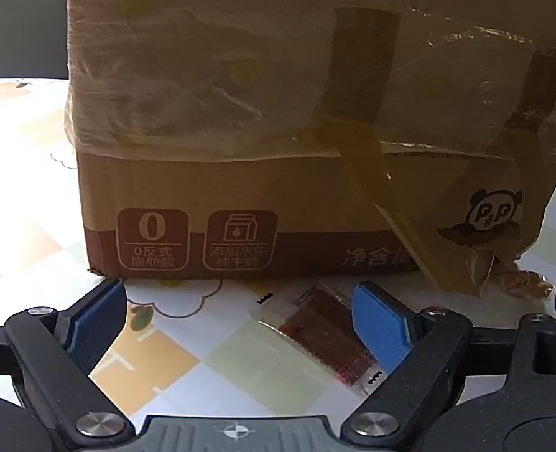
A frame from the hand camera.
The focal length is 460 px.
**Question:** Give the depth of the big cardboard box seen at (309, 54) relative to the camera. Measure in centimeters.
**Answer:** 18.8 centimeters

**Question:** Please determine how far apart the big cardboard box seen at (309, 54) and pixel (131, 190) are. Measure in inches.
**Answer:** 4.1 inches

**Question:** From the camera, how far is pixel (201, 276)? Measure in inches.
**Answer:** 10.6 inches

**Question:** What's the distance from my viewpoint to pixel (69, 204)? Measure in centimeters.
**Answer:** 30.3 centimeters

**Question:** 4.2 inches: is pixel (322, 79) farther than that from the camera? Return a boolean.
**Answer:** true

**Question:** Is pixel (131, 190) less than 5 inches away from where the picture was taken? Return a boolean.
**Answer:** false

